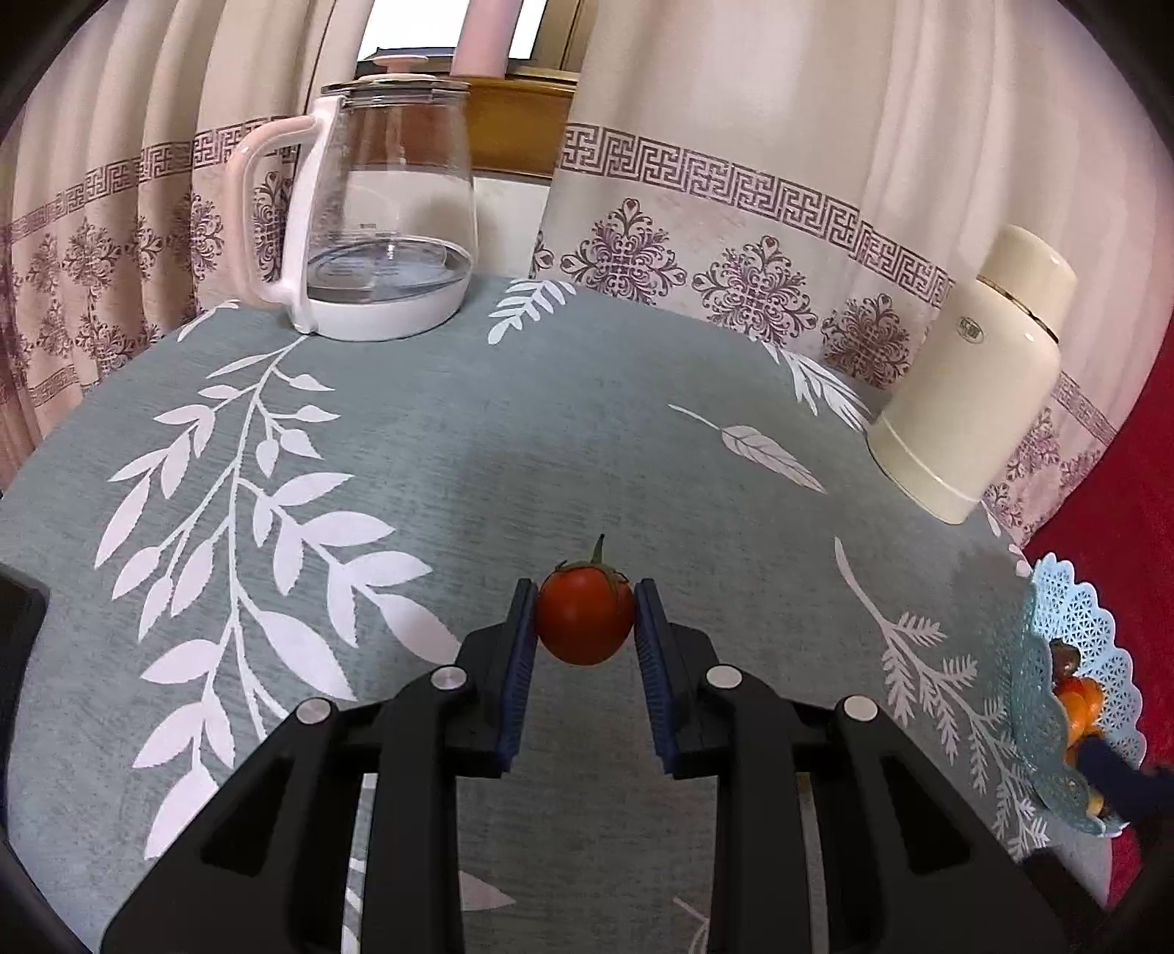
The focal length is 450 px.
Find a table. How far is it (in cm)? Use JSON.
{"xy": [514, 441], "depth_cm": 22.6}
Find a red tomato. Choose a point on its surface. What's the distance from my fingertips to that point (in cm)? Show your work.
Where the fingertips would meet: at (581, 598), depth ≈ 13.1 cm
Red tomato: at (585, 618), depth ≈ 11.0 cm
Ahead = object depth - fingertip depth = 11.0 - 13.1 = -2.1 cm
Right of the fingertips ≈ 0.1 cm
Down from the fingertips ≈ 0.0 cm
Straight-line distance = sqrt(ahead^2 + right^2 + down^2) = sqrt((-2.1)^2 + 0.1^2 + 0.0^2) = 2.1 cm
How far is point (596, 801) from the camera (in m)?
0.113
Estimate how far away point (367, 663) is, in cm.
12.8
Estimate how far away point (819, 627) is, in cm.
17.8
